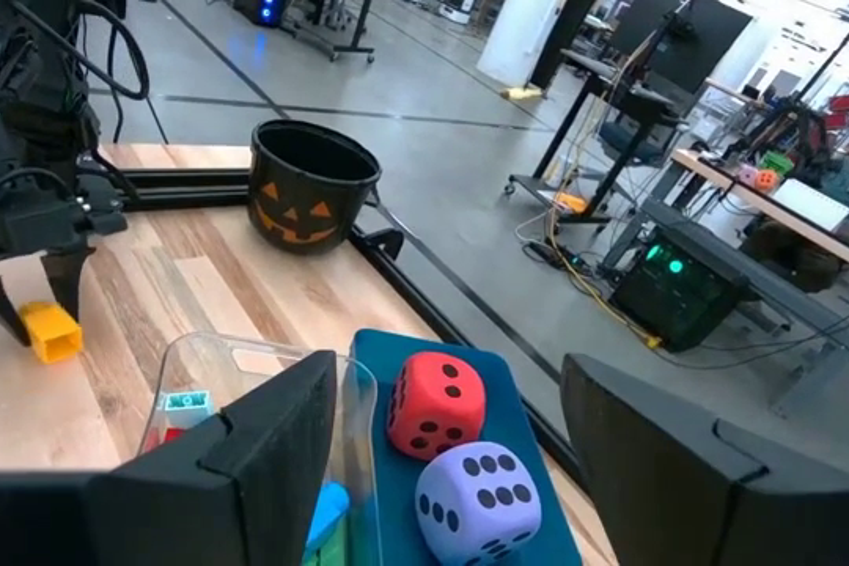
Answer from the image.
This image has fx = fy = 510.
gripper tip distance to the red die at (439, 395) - 38.8cm
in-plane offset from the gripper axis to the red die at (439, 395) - right 2.4cm, then down 21.2cm
